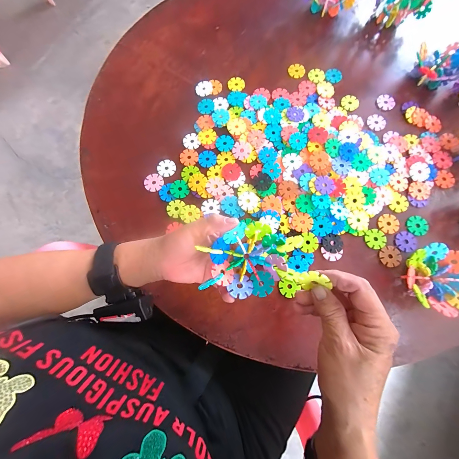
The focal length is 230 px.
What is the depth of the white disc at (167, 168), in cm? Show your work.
Endpoints: (156, 168), (176, 168)
Real size ≈ 3.4 cm
Size in the image = 176 − 156 = 20 px
Distance from the camera = focal length × real size / size in the image = 230 × 3.4 / 20 = 39.1 cm
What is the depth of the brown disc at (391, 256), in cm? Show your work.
Endpoints: (378, 257), (402, 257)
Real size ≈ 3.7 cm
Size in the image = 402 − 378 = 24 px
Distance from the camera = focal length × real size / size in the image = 230 × 3.7 / 24 = 35.5 cm
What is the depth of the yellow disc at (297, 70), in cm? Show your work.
Endpoints: (287, 71), (305, 71)
Real size ≈ 3.5 cm
Size in the image = 305 − 287 = 18 px
Distance from the camera = focal length × real size / size in the image = 230 × 3.5 / 18 = 44.7 cm
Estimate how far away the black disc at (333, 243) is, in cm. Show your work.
Endpoints: (321, 244), (343, 244)
Real size ≈ 3.4 cm
Size in the image = 343 − 321 = 22 px
Distance from the camera = focal length × real size / size in the image = 230 × 3.4 / 22 = 35.5 cm
